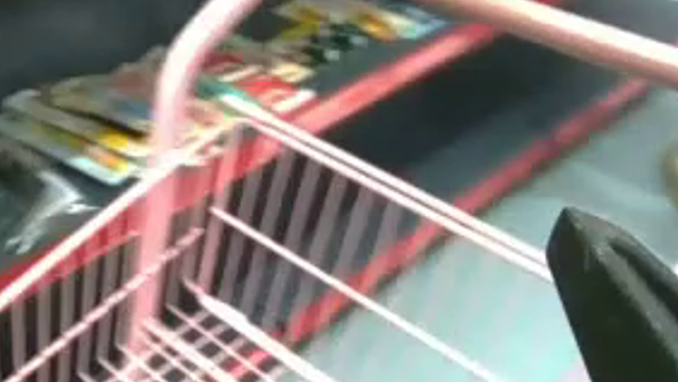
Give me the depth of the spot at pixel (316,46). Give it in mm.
1313 mm
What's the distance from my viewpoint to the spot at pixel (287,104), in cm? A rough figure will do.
117 cm
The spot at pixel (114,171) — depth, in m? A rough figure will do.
1.01 m
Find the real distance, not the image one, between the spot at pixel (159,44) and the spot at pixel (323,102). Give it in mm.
290 mm
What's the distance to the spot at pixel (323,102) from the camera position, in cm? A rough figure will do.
121 cm
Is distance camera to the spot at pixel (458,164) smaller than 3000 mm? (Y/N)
Y
